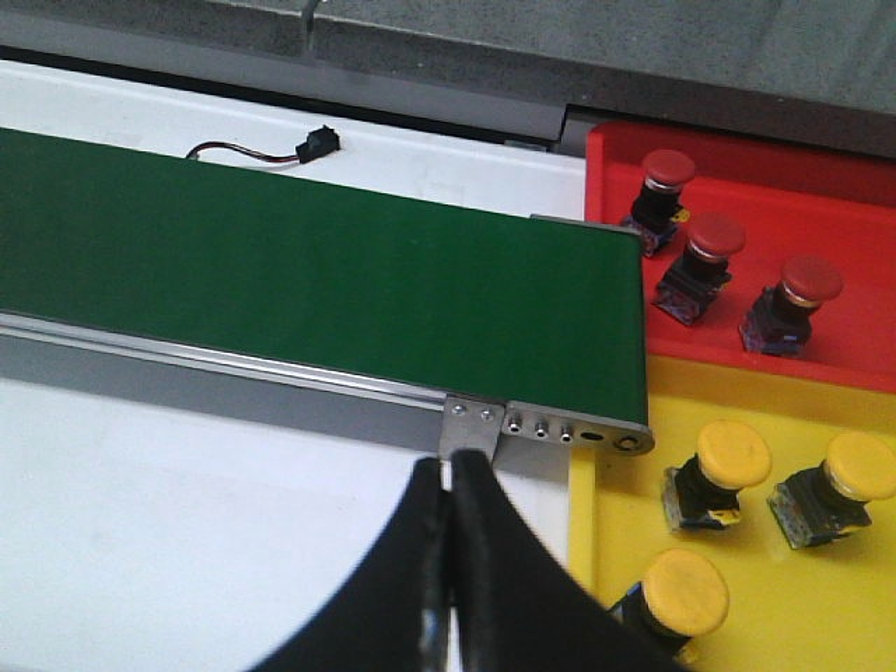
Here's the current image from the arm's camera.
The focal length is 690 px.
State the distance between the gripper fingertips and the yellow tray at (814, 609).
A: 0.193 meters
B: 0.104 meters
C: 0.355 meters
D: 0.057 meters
C
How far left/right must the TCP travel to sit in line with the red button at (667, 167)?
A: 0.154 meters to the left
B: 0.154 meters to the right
B
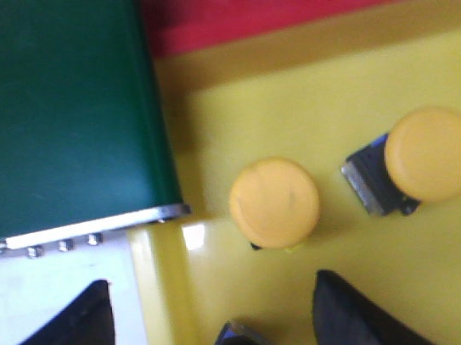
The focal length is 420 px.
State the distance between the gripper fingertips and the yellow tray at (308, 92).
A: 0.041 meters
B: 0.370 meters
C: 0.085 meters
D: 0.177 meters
D
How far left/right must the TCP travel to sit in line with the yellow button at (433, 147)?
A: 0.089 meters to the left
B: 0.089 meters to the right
B
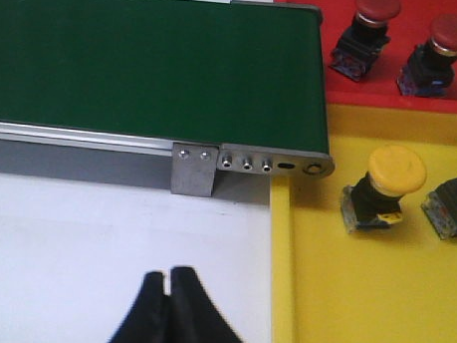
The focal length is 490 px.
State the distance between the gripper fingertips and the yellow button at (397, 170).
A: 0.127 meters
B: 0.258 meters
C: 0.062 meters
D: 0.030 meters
B
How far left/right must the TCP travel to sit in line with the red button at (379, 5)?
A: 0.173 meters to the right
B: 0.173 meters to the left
A
